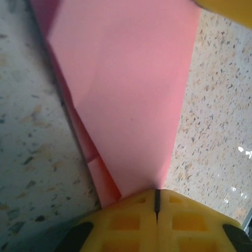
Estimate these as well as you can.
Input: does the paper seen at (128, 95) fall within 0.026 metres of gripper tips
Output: no
